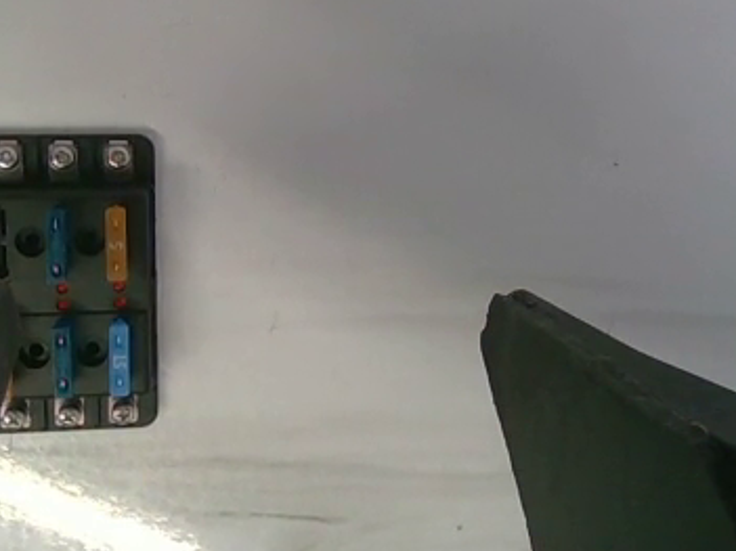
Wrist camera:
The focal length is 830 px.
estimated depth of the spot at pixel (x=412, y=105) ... 24.5cm
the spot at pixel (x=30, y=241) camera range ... 20.8cm
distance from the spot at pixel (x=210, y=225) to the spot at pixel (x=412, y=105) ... 6.9cm
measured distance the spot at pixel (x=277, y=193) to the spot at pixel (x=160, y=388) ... 6.7cm
